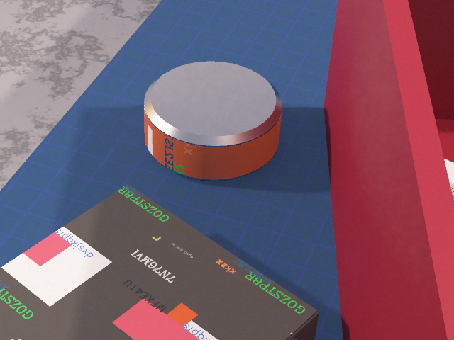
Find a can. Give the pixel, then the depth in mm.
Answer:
[212,120], 555 mm

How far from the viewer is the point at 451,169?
1.719 feet

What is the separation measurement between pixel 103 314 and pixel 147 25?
1.004 feet

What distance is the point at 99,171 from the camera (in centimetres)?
57.0

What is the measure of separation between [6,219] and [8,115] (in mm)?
1185

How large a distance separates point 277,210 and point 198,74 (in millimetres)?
105

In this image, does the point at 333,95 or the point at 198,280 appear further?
the point at 333,95

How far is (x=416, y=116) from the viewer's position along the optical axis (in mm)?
342

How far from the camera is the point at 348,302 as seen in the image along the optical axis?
0.465 meters

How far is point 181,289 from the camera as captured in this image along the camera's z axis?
1.511ft

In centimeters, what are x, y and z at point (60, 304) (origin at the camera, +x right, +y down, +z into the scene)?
(-8.0, 6.5, 45.0)

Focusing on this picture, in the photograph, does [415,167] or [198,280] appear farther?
[198,280]

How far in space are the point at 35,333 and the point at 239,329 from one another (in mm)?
95

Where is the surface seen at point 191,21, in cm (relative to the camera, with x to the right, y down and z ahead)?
(-2.6, -11.2, 70.3)

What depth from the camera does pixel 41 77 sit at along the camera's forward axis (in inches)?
69.83

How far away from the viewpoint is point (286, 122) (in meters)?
0.614

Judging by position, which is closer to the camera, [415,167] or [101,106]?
[415,167]

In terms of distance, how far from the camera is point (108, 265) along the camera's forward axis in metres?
0.471
